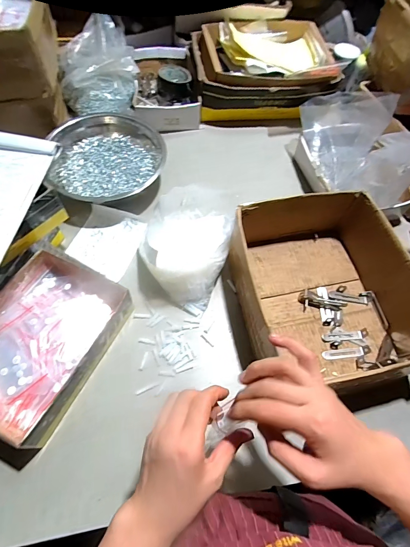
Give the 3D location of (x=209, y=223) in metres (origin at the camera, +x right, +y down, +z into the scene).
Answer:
(0.008, -0.091, 0.586)

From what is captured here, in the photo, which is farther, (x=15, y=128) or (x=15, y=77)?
(x=15, y=128)

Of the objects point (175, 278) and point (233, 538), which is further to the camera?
point (175, 278)

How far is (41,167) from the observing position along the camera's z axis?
19.59 inches

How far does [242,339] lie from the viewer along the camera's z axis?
543 mm

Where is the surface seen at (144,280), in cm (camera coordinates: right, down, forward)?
(-11.4, 1.4, 59.7)

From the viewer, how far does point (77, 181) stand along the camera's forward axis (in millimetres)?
663

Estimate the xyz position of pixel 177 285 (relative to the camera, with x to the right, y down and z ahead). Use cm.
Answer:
(-4.8, 2.0, 54.2)

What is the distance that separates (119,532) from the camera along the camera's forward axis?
0.29 metres

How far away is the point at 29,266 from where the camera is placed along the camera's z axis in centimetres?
52.7

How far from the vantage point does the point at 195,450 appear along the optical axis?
299 millimetres

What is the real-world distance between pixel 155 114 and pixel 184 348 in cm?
55.6

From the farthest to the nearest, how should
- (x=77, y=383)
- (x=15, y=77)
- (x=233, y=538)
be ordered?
(x=15, y=77) > (x=77, y=383) > (x=233, y=538)

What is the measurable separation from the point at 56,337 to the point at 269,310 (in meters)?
0.36

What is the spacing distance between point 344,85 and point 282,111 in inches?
8.30

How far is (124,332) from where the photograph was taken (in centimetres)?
54.8

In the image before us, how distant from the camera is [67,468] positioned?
17.75 inches

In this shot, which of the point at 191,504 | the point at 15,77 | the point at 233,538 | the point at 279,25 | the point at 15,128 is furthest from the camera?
the point at 279,25

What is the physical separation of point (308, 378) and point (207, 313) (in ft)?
0.91

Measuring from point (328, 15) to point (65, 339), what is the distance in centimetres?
100.7

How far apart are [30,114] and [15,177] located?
0.936 ft

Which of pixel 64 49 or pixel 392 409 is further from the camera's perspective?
pixel 64 49

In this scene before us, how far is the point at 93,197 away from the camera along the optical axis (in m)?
0.64
